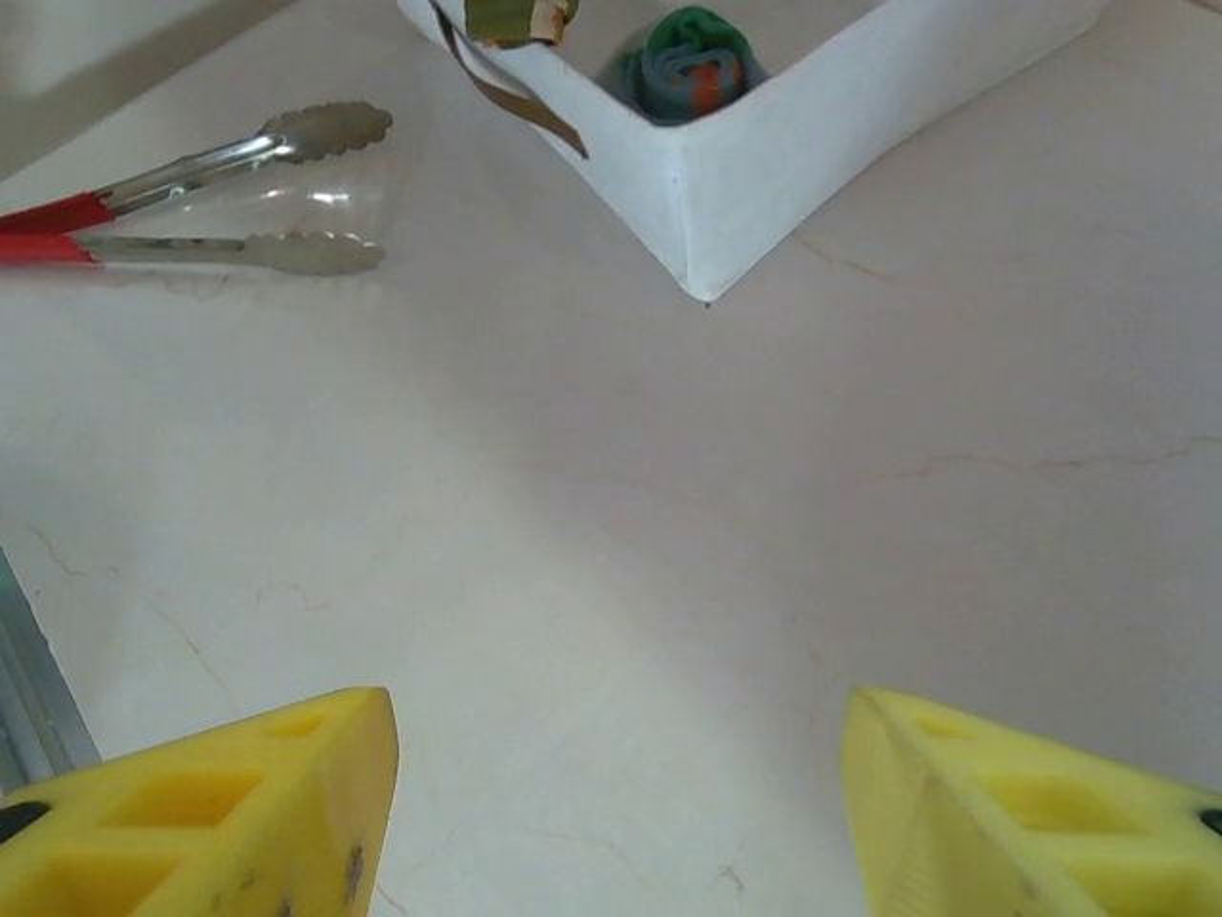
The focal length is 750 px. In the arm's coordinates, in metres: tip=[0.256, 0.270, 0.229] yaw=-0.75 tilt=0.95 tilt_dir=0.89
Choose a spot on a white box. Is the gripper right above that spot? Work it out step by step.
White box: at (711, 190)
Going straight down, the gripper lands at: (669, 807)
Offset right in the image ≈ 0.027 m
Offset up in the image ≈ 0.231 m
Image right, in the arm's axes = (cos(yaw), sin(yaw)) = (cos(-0.75), sin(-0.75)) = (0.732, -0.682)
Image up, in the arm's axes = (-sin(yaw), cos(yaw)) = (0.682, 0.732)
Move = offset right · image right + offset up · image up = 0.027 · (0.732, -0.682) + 0.231 · (0.682, 0.732) = (0.177, 0.151) m
New position = tip + move = (0.256, 0.270) + (0.177, 0.151) = (0.433, 0.421) m
Distance to move = √(0.177² + 0.151²) = 0.233 m
Lined up (within 0.02 m)? 0.233 ≥ 0.02, so no
